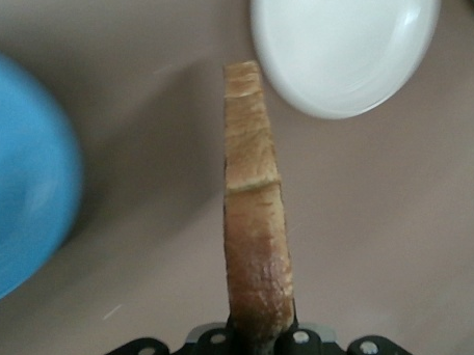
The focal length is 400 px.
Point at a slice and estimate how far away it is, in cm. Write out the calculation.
Position in the image: (254, 212)
Edges: (223, 204), (281, 199)
Apparent size = sqrt((281 - 223)**2 + (204 - 199)**2) = 58 px
True size ~ 1.8 cm
Distance from the camera = focal length * true size / apparent size = 400 * 1.8 / 58 = 12.4 cm
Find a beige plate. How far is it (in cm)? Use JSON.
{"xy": [345, 3], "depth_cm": 36.7}
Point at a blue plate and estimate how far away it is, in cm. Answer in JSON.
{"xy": [3, 201], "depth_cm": 27.4}
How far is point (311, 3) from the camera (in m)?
0.35
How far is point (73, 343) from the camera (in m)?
0.35
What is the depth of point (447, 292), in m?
0.69
